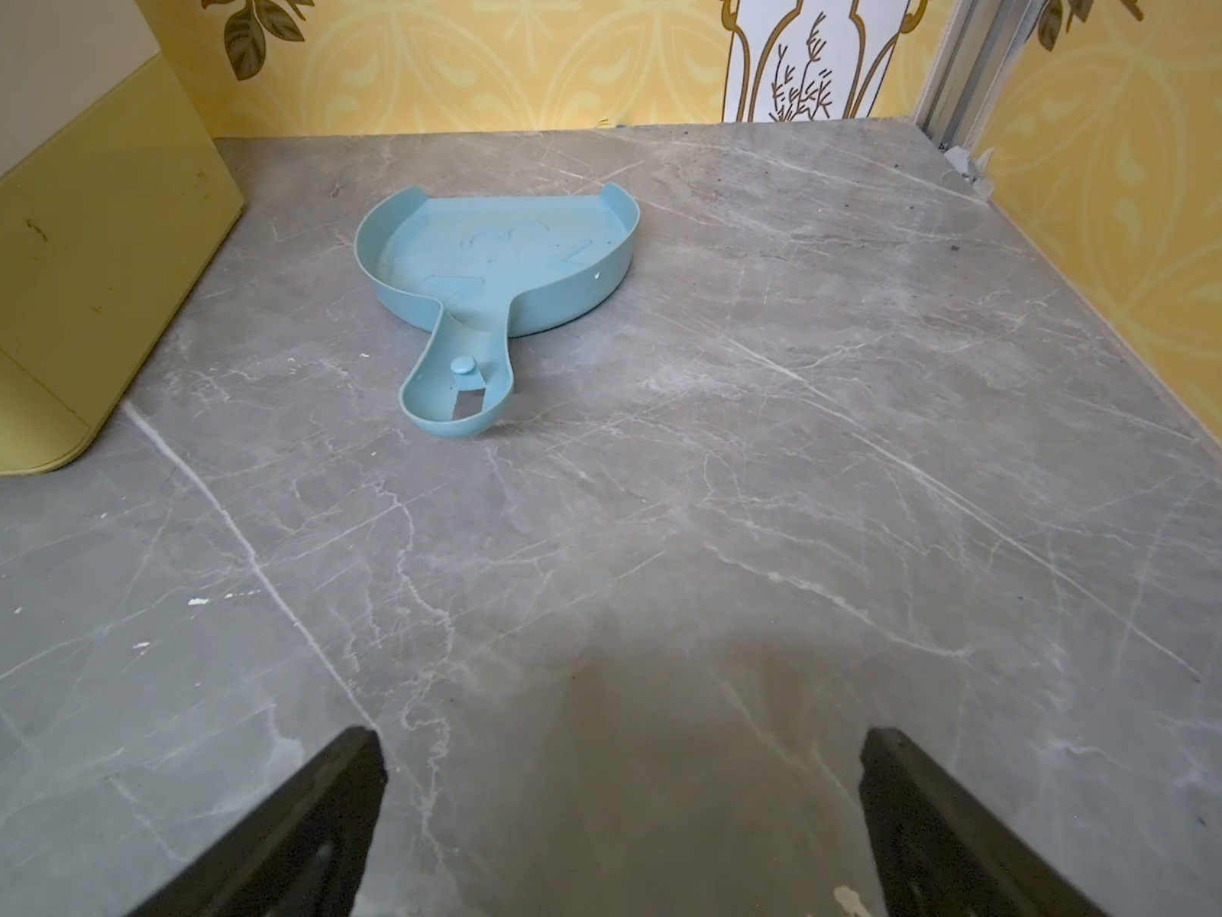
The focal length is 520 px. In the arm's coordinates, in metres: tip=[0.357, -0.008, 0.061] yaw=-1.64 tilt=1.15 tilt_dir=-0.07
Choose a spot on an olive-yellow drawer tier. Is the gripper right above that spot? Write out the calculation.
Olive-yellow drawer tier: pixel (18, 316)
Where the gripper would land: (612, 803)
Offset right in the image: about -0.211 m
Offset up in the image: about 0.130 m
Image right, in the arm's axes = (cos(yaw), sin(yaw)) = (cos(-1.64), sin(-1.64)) = (-0.069, -0.998)
Image up, in the arm's axes = (-sin(yaw), cos(yaw)) = (0.998, -0.069)
Move = offset right * image right + offset up * image up = -0.211 * (-0.069, -0.998) + 0.130 * (0.998, -0.069) = (0.144, 0.202) m
Target = tip + move = (0.357, -0.008) + (0.144, 0.202) = (0.501, 0.194) m
Length of the move = sqrt(0.144^2 + 0.202^2) = 0.248 m
Lined up (within 0.02 m)? 0.248 >= 0.02, so no
